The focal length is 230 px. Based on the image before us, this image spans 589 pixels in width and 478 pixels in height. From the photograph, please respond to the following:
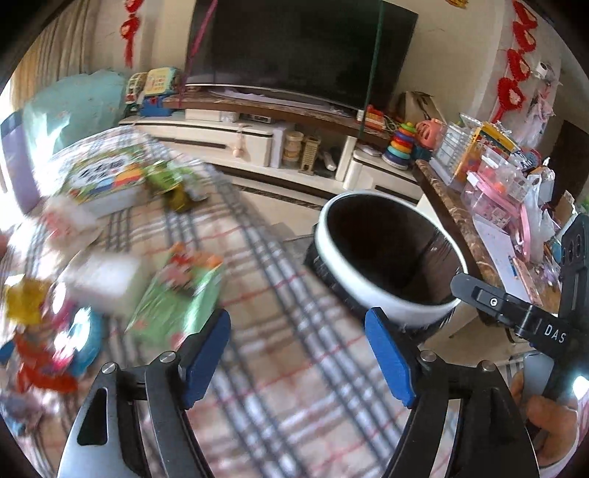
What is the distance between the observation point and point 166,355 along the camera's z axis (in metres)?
0.071

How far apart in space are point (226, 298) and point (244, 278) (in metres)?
0.026

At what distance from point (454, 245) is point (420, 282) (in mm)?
86

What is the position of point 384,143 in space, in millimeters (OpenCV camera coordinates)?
(422, -538, 975)

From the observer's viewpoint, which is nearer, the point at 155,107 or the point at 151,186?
the point at 151,186

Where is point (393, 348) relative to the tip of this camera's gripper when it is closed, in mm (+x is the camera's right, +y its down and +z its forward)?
(37, 2, -55)

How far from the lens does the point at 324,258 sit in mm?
226

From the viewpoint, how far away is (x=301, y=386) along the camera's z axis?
5.77 inches

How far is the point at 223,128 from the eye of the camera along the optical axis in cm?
100.7

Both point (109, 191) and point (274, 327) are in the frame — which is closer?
point (274, 327)

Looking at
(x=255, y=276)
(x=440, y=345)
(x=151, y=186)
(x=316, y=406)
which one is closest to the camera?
(x=316, y=406)

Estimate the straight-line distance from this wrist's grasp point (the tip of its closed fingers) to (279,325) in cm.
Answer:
5.6

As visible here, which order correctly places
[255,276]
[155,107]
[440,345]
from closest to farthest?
[255,276]
[440,345]
[155,107]

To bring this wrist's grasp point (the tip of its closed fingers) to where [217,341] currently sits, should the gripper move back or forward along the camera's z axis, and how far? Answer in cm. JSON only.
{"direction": "back", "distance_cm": 3.7}

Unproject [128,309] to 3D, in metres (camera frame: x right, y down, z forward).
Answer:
(-0.136, 0.046, 0.140)

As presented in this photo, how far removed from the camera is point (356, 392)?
5.74 inches

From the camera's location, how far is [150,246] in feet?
0.655

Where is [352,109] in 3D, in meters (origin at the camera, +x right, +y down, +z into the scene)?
(0.293, -0.788, 1.044)

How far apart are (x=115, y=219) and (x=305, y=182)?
1.028 m

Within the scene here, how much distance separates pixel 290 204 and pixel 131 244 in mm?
987

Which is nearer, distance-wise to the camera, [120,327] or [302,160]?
[120,327]

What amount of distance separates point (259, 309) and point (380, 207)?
9.53 inches

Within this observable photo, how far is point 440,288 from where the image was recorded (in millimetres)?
277

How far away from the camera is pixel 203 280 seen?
0.527 ft

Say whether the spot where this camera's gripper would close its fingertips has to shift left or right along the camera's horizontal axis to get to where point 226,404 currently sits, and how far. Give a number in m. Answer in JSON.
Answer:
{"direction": "left", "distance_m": 0.050}

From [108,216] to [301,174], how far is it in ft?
3.411

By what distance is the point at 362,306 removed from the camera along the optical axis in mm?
200
